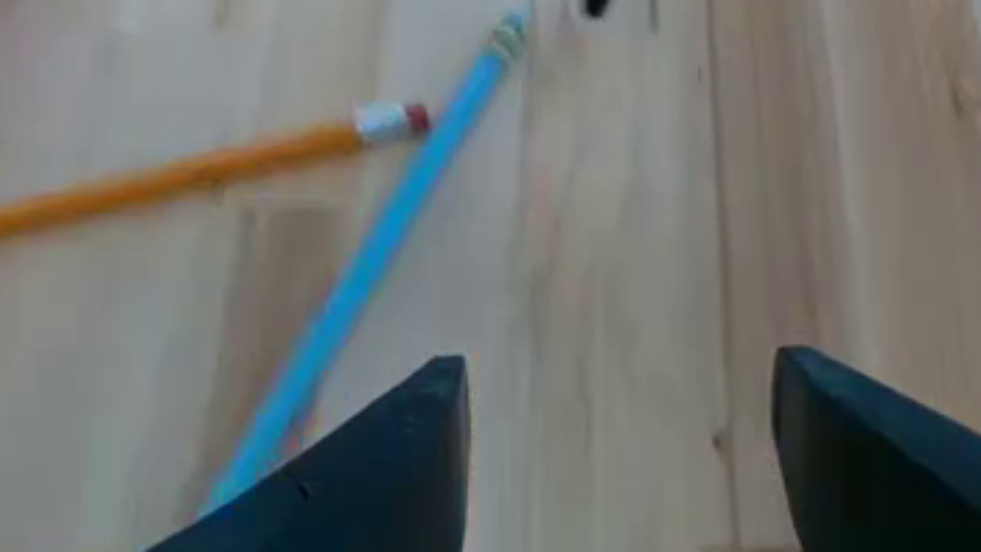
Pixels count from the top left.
(1) Operator question: is the blue pencil at (362, 267) to the gripper's left in this view? Format: JSON
Solution: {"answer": true}
(2) How far sideways must you move the gripper to be aligned with the orange pencil at (79, 205) (cm)? A rough figure will do. Format: JSON Positive means right.
Solution: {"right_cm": -14}
(3) would 7 cm of forward travel leave the gripper short of the orange pencil at (79, 205)
Format: JSON
Solution: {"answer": true}
